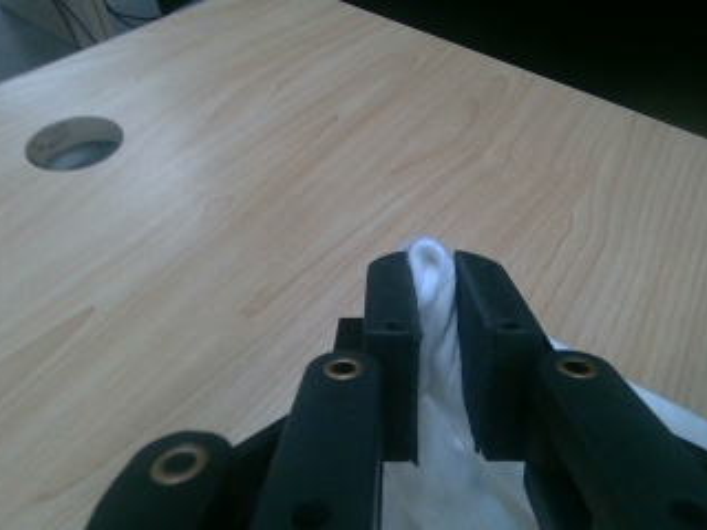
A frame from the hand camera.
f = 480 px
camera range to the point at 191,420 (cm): 17.8
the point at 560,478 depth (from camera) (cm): 6.5
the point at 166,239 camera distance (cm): 23.3
